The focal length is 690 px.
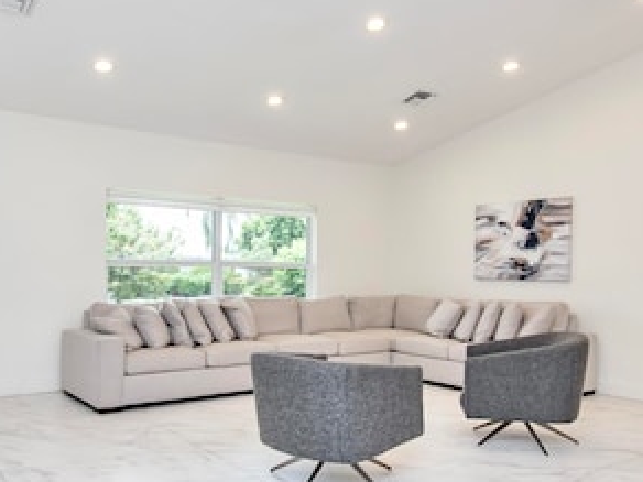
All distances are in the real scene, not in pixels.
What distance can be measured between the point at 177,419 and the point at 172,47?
2743 millimetres

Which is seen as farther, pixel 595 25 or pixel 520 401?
pixel 595 25

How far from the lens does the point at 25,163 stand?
5690 millimetres

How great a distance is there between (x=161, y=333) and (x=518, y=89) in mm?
4057

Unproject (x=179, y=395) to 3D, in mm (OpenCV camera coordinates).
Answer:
(-1167, 1262, 5515)

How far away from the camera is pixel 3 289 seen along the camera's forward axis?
553 centimetres

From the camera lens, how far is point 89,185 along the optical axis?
604 centimetres

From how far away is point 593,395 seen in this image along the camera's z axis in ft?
20.8

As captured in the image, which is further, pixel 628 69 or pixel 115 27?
pixel 628 69

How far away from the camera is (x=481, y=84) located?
652 centimetres

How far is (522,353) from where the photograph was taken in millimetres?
4340

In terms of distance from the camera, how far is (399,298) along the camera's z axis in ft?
25.9

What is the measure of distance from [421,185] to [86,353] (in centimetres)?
440

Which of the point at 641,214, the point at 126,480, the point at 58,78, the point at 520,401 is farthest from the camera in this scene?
the point at 641,214

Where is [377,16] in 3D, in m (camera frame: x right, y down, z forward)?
(0.39, -1.60, 5.03)

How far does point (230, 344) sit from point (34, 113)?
102 inches

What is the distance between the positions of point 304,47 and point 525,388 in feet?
9.68

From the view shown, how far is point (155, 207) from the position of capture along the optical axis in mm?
6562

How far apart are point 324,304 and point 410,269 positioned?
137 cm

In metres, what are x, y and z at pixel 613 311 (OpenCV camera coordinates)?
(2.61, 0.64, 6.38)

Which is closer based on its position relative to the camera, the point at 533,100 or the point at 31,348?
the point at 31,348

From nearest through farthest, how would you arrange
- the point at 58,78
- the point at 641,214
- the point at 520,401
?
the point at 520,401, the point at 58,78, the point at 641,214

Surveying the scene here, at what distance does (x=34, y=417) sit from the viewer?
4.88m
